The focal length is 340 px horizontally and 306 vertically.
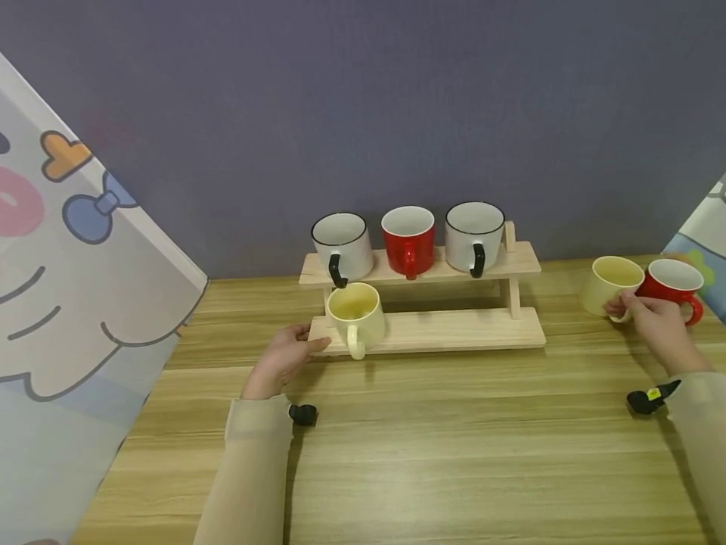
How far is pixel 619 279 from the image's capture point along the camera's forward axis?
532mm

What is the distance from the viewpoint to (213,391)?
23.82 inches

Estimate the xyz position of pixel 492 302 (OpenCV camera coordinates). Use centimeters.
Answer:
(25.3, 6.6, 64.2)

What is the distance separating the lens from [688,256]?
60.5cm

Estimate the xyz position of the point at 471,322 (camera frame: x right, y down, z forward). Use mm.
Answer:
(184, 93, 562)

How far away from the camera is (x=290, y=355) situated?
1.692 feet

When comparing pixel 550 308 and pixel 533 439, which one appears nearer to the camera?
pixel 533 439

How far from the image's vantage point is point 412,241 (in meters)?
0.49

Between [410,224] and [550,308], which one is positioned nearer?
[410,224]

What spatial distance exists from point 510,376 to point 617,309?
8.77 inches

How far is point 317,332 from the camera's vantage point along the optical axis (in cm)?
60.5

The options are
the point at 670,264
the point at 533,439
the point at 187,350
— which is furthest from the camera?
the point at 187,350

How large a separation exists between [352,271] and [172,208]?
1.105ft

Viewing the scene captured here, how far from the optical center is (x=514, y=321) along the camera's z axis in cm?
55.1

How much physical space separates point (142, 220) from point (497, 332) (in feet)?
2.08

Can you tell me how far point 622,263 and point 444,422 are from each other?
16.25 inches

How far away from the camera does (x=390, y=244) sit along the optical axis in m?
0.53

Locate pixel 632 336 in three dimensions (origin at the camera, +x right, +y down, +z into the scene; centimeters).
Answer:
(46.2, 12.1, 53.9)

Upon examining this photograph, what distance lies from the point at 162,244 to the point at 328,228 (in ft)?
1.12

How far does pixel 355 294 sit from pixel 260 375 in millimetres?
178

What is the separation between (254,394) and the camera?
0.47m

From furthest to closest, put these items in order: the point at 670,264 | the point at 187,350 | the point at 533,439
the point at 187,350 → the point at 670,264 → the point at 533,439
